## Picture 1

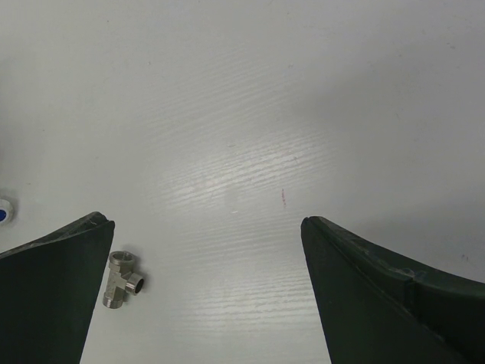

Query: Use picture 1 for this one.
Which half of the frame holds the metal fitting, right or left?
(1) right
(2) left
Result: (2) left
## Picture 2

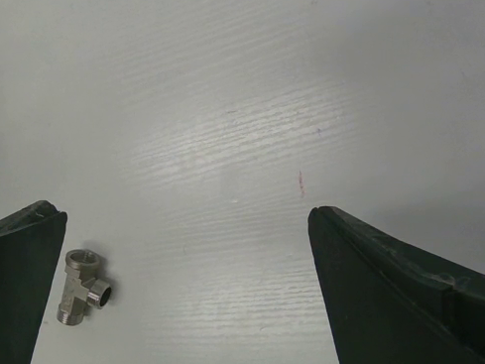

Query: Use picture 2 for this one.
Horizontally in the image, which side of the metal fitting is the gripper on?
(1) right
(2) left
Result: (1) right
